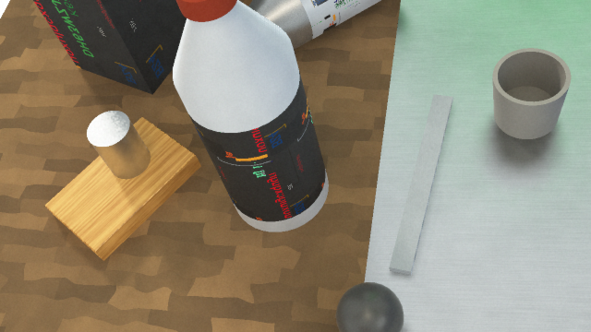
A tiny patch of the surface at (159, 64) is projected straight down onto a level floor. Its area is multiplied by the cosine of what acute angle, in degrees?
90

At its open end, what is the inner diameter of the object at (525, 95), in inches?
1.7

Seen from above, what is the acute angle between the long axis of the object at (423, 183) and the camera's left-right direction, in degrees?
73

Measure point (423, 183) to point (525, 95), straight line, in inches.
3.9

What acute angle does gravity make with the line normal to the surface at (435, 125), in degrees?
0

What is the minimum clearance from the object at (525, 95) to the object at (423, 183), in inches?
1.2

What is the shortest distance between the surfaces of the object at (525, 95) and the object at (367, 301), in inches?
5.8

